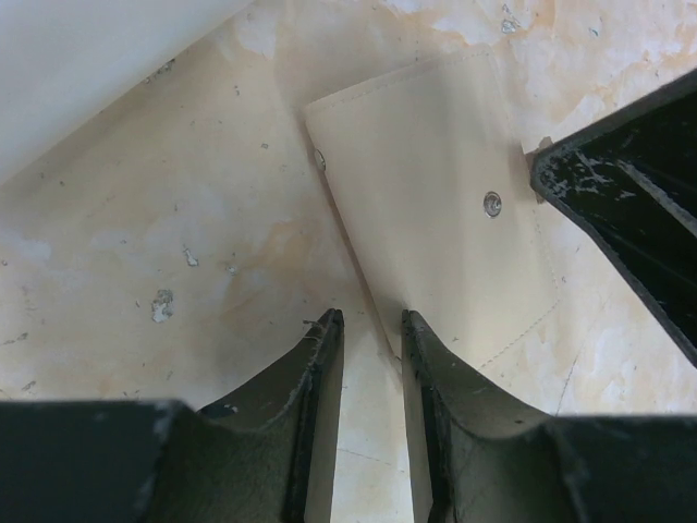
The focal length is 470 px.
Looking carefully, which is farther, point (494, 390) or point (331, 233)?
point (331, 233)

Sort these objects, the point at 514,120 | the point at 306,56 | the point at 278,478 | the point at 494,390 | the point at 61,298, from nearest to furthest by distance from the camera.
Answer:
the point at 278,478 → the point at 494,390 → the point at 61,298 → the point at 306,56 → the point at 514,120

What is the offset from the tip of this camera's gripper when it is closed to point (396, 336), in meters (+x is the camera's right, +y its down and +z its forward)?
(0.009, 0.006, 0.009)

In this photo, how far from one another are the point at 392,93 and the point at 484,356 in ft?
0.315

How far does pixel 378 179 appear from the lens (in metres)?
0.147

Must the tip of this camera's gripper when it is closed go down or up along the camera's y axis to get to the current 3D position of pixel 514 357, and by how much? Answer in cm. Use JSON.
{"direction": "down", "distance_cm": 2.1}

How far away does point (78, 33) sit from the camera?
8.9cm

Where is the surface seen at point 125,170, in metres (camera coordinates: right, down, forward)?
(-0.059, -0.024, 0.127)

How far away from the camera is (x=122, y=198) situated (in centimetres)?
12.6

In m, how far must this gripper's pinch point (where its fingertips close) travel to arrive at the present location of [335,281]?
0.018

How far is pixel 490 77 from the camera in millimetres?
163

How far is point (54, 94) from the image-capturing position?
91mm

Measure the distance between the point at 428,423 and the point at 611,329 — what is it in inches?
6.96

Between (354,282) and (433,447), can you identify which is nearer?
(433,447)

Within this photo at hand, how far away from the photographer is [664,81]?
0.245 m

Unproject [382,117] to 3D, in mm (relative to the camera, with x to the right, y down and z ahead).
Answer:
(11, -45, 146)

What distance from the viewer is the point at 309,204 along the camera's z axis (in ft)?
0.495

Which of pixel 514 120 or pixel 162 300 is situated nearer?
pixel 162 300

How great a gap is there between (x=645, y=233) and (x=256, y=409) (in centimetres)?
9.8

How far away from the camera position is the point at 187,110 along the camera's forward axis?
0.134 metres

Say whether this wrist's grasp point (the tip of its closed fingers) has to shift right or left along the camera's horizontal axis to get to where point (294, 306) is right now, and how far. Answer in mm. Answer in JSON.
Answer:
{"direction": "left", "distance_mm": 24}

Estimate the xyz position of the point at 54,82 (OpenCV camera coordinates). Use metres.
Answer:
(-0.055, -0.034, 0.090)

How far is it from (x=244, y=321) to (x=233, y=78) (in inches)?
2.82

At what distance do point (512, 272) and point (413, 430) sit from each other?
7.8cm

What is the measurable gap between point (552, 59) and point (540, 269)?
0.097 metres

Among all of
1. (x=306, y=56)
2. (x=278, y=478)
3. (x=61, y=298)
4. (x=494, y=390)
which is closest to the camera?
(x=278, y=478)

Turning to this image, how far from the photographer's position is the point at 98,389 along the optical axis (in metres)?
0.124
